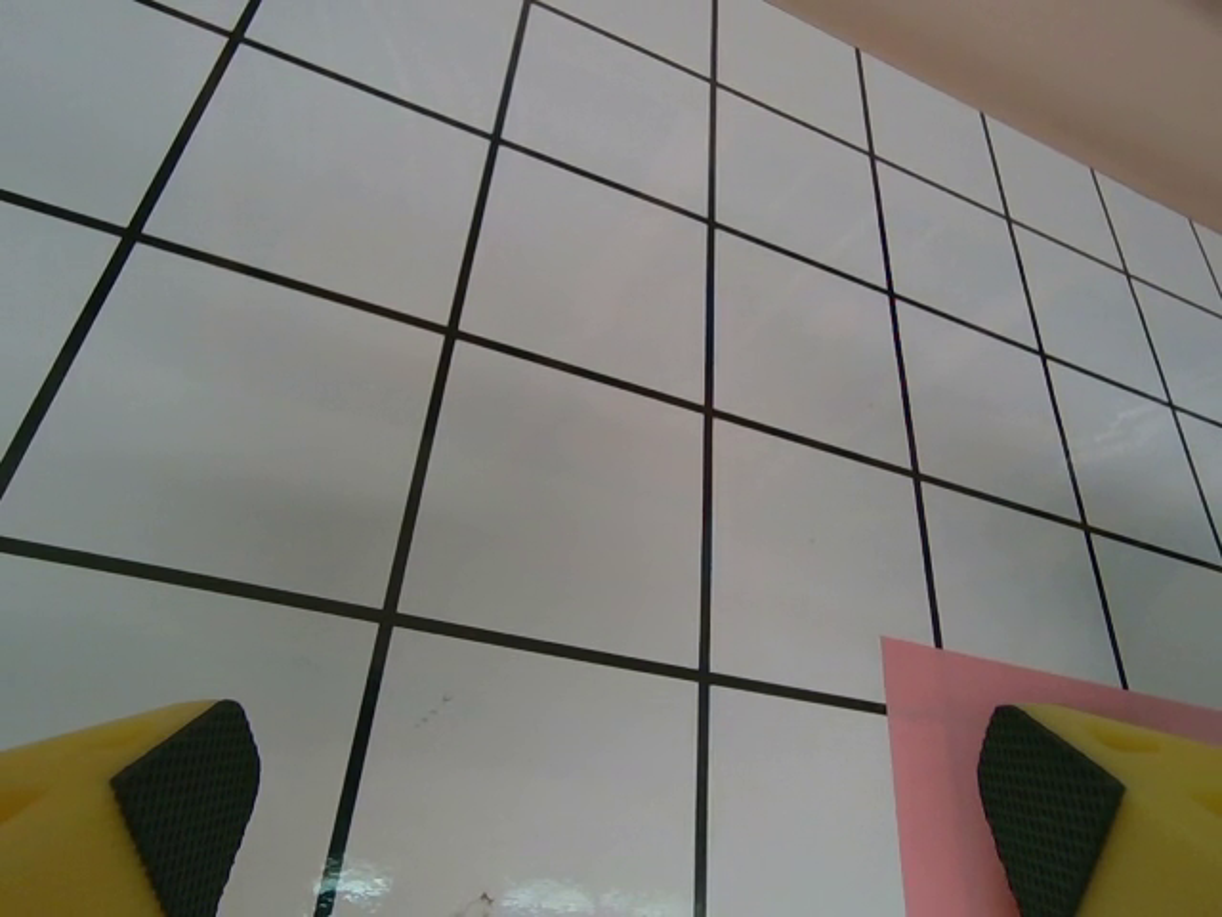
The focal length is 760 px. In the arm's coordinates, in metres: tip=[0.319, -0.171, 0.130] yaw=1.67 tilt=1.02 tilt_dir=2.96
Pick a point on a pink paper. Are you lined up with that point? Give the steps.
Pink paper: at (944, 696)
Spot straight below the gripper: (418, 806)
Error right in the picture ≈ 0.184 m
Error up in the picture ≈ 0.041 m
Picture right, in the arm's axes = (cos(yaw), sin(yaw)) = (cos(1.67), sin(1.67)) = (-0.099, 0.995)
Picture up, in the arm's axes = (-sin(yaw), cos(yaw)) = (-0.995, -0.099)
Move = error right × picture right + error up × picture up = 0.184 × (-0.099, 0.995) + 0.041 × (-0.995, -0.099) = (-0.059, 0.179) m
Goal = tip + move = (0.319, -0.171) + (-0.059, 0.179) = (0.260, 0.008) m
Distance to move = √((-0.059)² + 0.179²) = 0.188 m
Lined up (within 0.02 m)? 0.188 ≥ 0.02, so no
